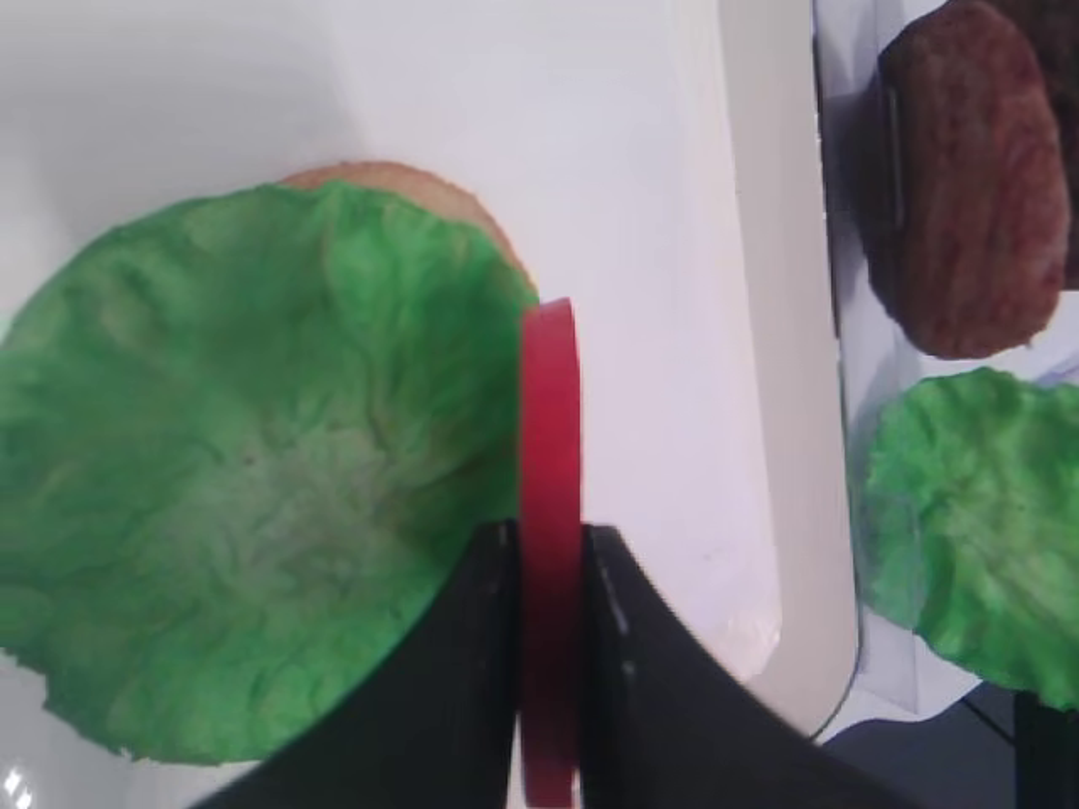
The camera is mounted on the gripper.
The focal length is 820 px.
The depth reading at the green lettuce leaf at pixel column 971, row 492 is 263 mm.
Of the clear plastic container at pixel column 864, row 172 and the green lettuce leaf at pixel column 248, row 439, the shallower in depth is the green lettuce leaf.
